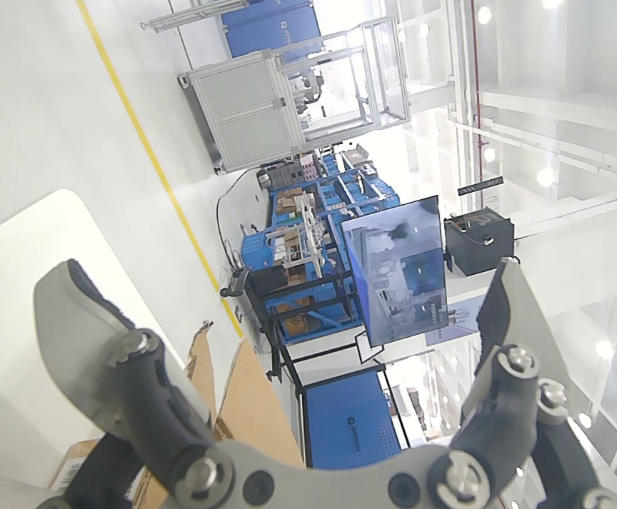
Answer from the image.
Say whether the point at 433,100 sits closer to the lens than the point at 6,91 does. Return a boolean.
false
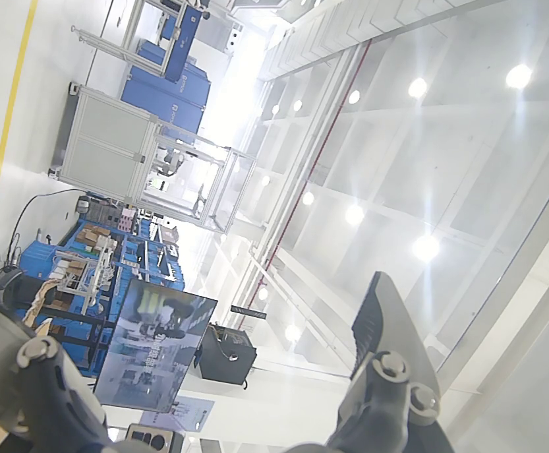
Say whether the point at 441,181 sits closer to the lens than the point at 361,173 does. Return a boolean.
true
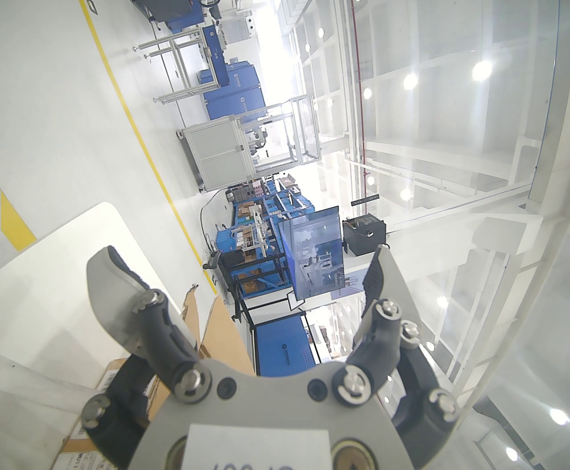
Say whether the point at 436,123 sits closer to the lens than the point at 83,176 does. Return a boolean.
false
